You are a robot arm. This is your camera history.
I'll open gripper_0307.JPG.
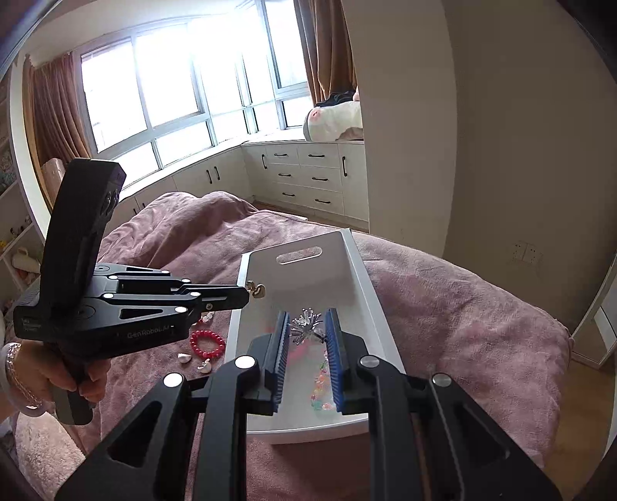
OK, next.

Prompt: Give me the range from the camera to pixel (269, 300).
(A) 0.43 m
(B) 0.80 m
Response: A

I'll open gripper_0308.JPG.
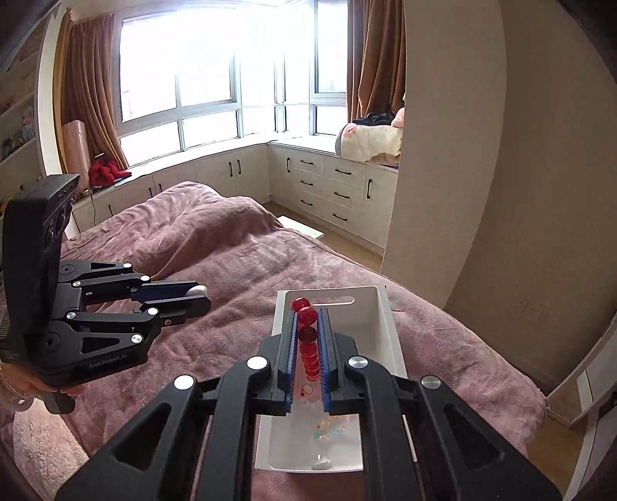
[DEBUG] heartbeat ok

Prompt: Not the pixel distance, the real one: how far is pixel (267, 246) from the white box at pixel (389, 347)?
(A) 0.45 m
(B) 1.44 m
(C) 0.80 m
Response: A

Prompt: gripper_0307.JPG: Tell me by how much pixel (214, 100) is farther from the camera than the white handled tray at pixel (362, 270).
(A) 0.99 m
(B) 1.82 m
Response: B

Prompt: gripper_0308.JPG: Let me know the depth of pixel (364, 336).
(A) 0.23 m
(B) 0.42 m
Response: B

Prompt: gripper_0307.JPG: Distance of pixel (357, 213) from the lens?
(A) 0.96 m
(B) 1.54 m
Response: B

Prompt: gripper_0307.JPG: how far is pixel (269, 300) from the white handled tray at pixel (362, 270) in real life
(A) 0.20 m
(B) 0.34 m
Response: A

